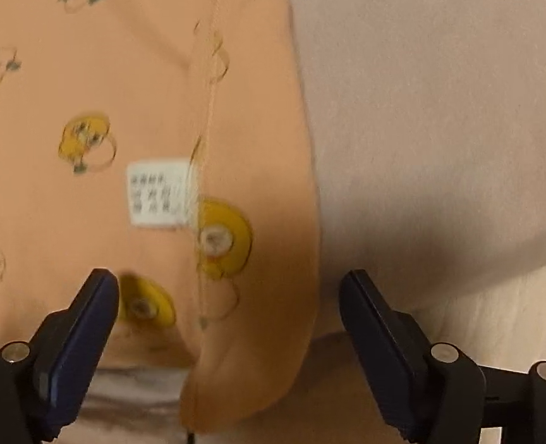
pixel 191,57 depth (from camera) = 134 mm
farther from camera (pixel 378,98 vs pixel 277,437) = pixel 277,437
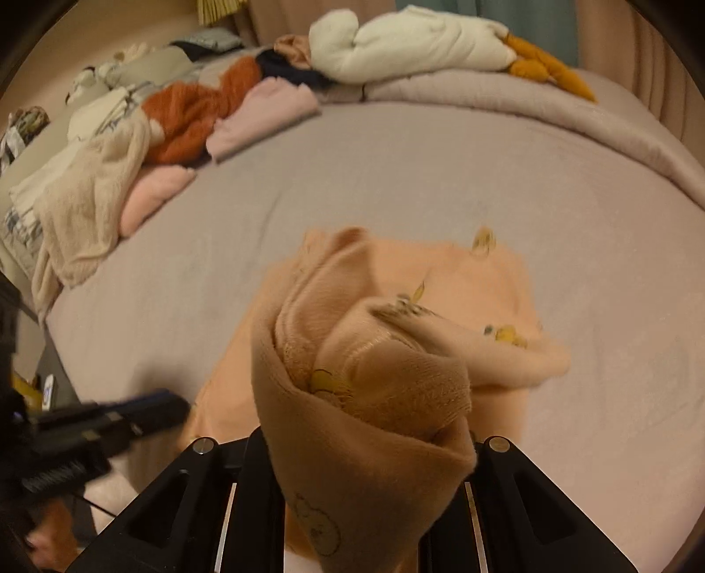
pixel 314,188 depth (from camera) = 307 mm
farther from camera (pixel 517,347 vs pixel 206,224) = pixel 206,224
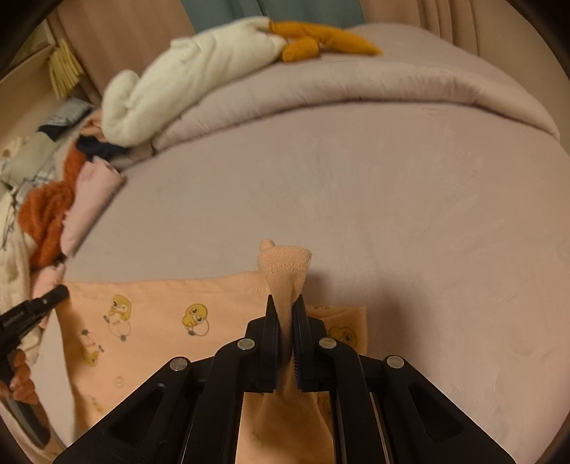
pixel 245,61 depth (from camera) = 389 mm
